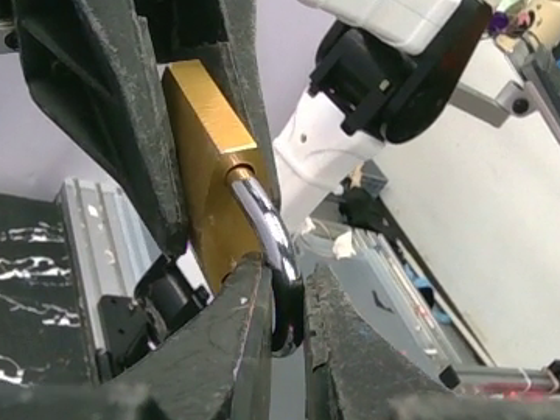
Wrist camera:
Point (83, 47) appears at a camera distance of 17.8 centimetres.
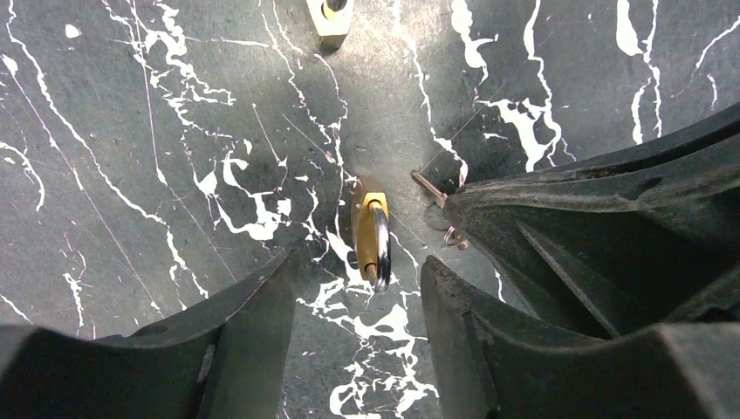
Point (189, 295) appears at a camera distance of 17.8 centimetres.
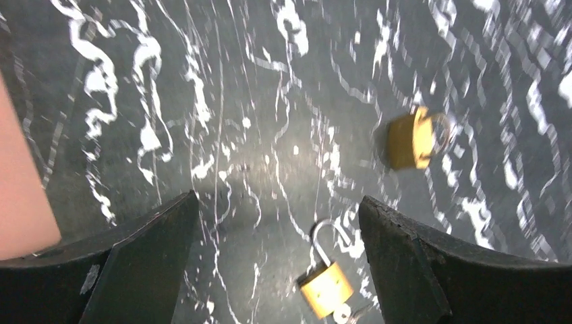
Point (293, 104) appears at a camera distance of 26.1 centimetres.
